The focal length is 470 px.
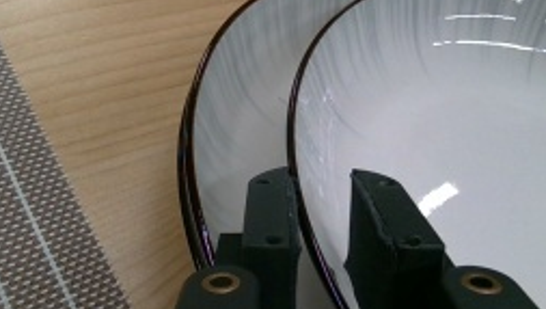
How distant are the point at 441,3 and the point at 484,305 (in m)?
0.136

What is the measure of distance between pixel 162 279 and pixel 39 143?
0.054 meters

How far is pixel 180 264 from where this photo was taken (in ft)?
0.434

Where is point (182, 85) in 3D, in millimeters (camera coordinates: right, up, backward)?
(-32, 25, -170)

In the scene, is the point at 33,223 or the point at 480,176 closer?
the point at 33,223

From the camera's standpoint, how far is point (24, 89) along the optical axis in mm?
147

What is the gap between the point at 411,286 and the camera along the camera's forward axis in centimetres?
7.2

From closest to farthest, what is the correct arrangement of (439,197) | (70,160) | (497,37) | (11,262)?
(11,262)
(70,160)
(439,197)
(497,37)

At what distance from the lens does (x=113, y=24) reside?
0.175 m

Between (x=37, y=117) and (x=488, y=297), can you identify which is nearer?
(x=488, y=297)

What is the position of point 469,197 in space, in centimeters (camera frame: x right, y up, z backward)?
(7.0, -1.5, -16.4)

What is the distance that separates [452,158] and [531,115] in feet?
0.142

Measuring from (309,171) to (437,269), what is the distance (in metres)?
0.060

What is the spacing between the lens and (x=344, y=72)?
15.4cm

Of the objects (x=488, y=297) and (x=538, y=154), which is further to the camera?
(x=538, y=154)

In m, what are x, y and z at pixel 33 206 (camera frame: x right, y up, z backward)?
(-0.065, -0.014, -0.127)

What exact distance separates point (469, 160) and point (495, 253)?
0.120ft

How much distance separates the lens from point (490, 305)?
6.2cm

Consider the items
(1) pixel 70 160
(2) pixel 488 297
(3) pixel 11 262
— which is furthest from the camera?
(1) pixel 70 160

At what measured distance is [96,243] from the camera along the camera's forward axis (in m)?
0.128

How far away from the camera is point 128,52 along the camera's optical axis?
17.0 centimetres

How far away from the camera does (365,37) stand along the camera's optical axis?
0.517 feet

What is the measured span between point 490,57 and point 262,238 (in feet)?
0.488
